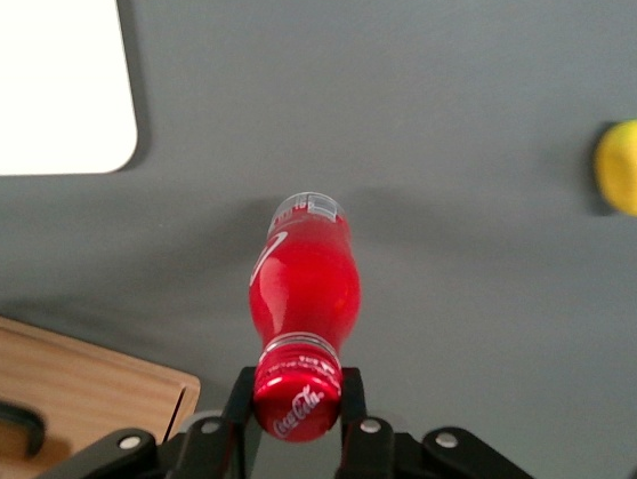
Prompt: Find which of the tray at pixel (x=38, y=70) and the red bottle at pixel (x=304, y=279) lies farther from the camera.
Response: the tray

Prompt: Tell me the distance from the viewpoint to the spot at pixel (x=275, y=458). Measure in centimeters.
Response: about 49.9 cm

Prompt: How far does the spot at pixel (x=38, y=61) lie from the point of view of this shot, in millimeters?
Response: about 332 mm

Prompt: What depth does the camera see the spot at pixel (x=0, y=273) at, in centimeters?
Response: about 39.7 cm

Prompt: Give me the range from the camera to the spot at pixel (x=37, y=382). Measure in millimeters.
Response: about 365 mm

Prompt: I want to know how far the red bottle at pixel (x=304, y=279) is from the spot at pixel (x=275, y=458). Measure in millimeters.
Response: about 402 mm

